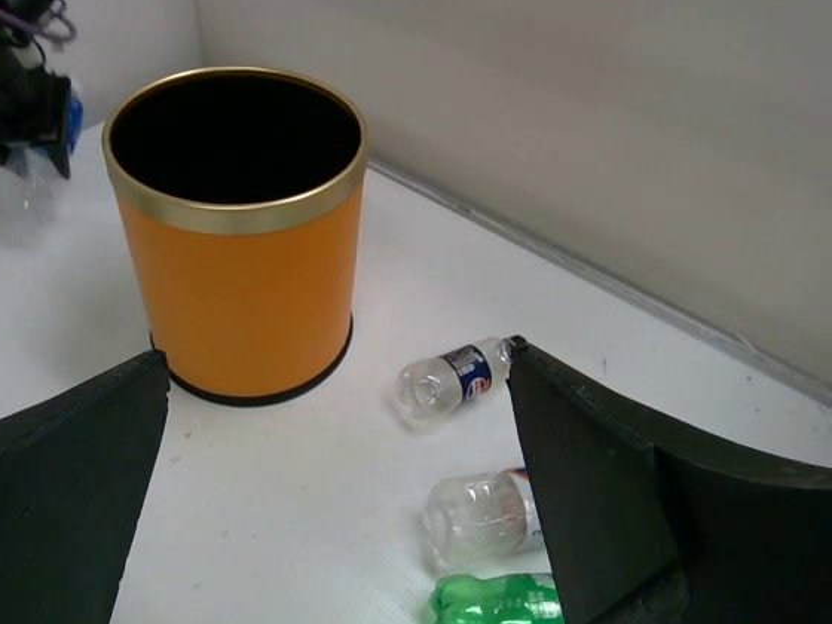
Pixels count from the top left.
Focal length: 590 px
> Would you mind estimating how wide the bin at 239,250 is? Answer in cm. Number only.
20.4
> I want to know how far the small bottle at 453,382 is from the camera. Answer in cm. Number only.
59.1
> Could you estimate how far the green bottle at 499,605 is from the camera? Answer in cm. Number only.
45.6
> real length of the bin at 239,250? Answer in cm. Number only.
33.8
